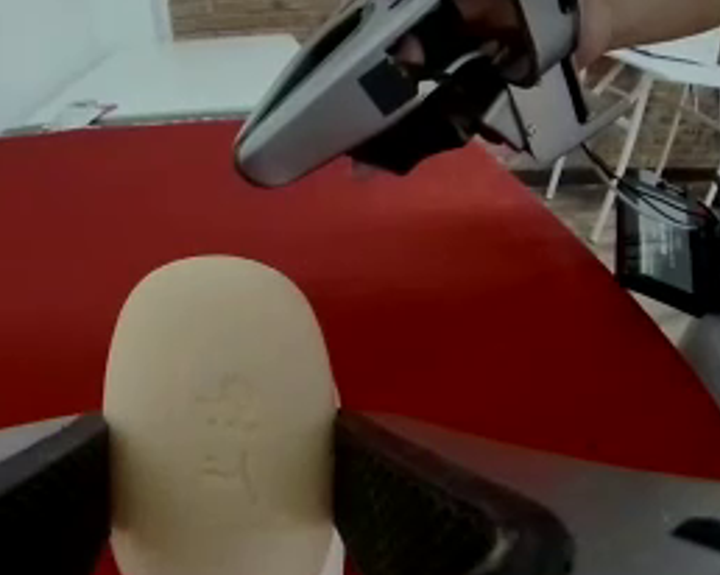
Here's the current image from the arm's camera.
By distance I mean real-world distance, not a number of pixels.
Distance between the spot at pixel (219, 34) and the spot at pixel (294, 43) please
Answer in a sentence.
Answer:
I'd say 46.7 cm.
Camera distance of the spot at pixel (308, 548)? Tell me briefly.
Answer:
Around 9.5 cm.
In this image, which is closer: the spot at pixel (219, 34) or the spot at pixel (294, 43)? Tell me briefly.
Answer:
Looks like the spot at pixel (294, 43).
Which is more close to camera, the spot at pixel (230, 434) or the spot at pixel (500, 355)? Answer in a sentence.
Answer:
The spot at pixel (230, 434) is closer to the camera.
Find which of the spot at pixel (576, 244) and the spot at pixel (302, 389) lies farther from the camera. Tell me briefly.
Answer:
Looks like the spot at pixel (576, 244).
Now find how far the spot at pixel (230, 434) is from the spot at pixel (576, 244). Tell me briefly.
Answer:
Just about 43.3 cm.
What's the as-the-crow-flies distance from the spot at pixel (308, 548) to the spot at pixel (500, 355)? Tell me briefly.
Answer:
~24.5 cm
